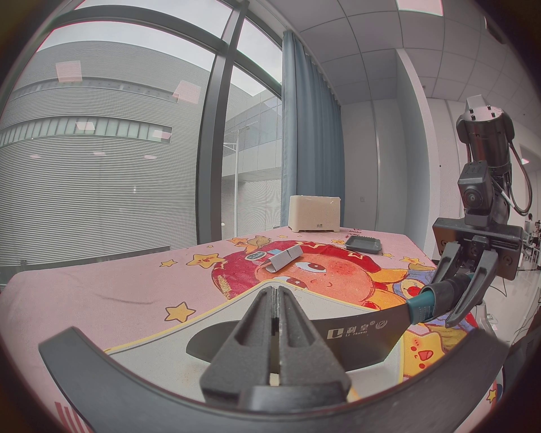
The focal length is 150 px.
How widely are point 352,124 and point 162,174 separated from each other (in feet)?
10.21

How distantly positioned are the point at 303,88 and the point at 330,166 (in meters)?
1.07

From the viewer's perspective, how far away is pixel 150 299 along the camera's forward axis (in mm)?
148

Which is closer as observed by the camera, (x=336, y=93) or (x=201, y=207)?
(x=201, y=207)

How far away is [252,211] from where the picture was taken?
1.13 m

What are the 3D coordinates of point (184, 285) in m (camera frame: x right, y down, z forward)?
(-0.134, 0.110, 0.197)

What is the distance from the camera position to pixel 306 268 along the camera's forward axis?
0.28m

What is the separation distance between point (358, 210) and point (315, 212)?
2302 millimetres

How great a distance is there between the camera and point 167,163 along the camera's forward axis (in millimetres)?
649

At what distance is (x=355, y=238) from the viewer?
1.649 feet

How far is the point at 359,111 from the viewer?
7.153 ft

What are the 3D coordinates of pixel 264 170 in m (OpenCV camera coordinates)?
(-0.052, -0.373, 1.185)

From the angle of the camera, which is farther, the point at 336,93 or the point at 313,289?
the point at 336,93

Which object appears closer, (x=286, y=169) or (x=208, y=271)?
(x=208, y=271)

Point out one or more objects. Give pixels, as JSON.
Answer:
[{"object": "blade", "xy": [356, 332]}]

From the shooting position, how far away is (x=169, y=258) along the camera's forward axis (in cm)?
28.7

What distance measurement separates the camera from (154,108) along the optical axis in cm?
52.9

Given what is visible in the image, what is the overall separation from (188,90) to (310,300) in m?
1.12
